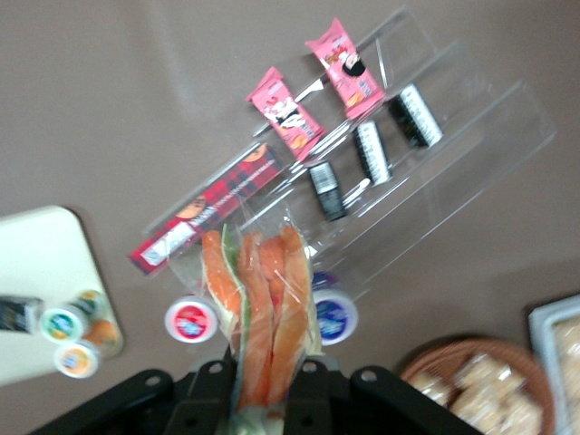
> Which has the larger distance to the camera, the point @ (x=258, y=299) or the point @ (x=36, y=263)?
the point @ (x=36, y=263)
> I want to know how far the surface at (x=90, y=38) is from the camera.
around 0.512 meters
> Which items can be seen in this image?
Wrapped snacks, a clear tiered rack, small round containers, a basket, trays and a gripper.
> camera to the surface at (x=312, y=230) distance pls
around 0.566 meters
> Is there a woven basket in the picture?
Yes, there is.
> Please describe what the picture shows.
A black gripper is positioned by a clear plastic bag of orange, stick-like food, with a clear rack of packaged snacks, small round containers, a basket and trays on a greyish-brown surface.
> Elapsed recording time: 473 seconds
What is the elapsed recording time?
The elapsed recording time is 473 seconds.
